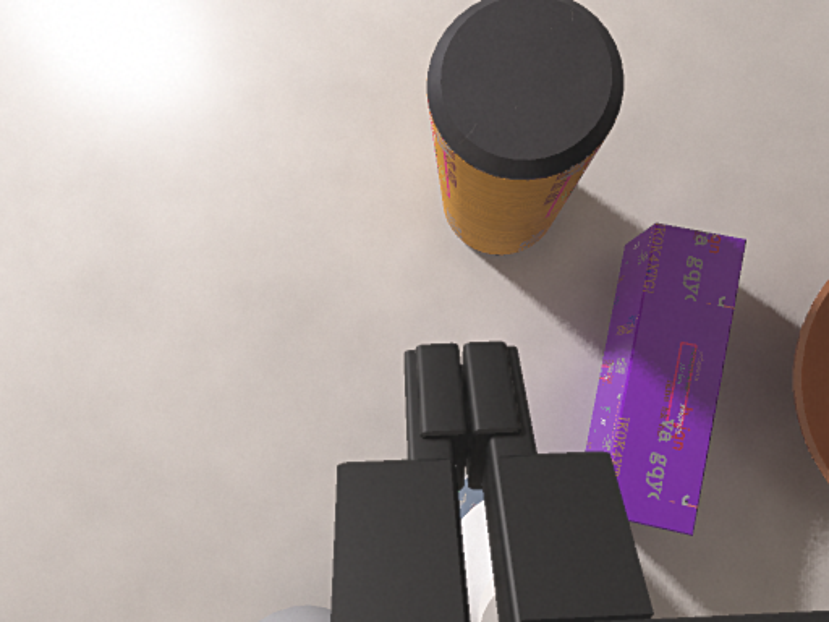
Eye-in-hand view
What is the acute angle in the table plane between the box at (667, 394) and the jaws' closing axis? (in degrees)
76
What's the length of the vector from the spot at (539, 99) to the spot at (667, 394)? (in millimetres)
129
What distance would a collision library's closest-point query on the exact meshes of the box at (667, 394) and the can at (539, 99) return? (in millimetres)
34
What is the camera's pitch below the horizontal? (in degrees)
84
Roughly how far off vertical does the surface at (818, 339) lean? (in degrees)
41
